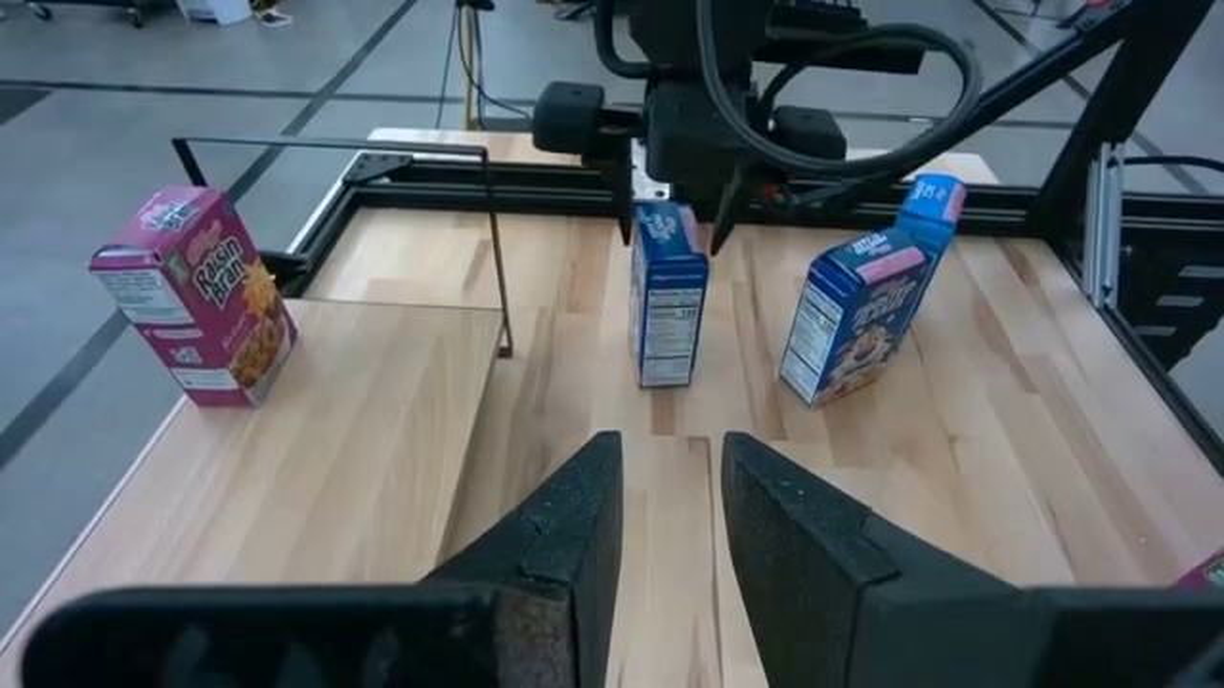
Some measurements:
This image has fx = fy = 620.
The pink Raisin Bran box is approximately 8.0 centimetres in width.
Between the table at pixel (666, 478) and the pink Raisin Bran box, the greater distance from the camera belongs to the table.
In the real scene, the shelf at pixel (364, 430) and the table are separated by 20.1 centimetres, point to point.
